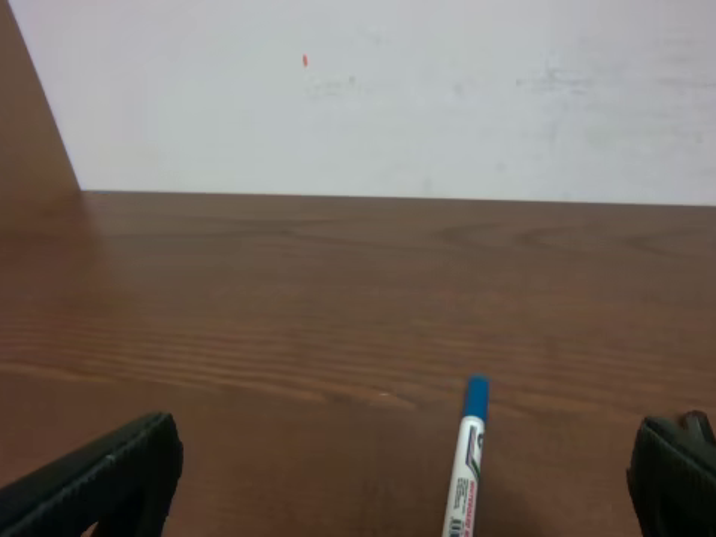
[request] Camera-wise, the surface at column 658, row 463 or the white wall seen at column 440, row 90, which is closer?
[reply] The surface at column 658, row 463
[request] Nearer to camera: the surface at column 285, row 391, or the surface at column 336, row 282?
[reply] The surface at column 285, row 391
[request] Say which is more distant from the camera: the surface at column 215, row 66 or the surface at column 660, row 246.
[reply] The surface at column 215, row 66
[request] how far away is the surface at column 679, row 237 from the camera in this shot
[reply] 49.2cm
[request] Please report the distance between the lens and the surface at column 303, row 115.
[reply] 62.1cm
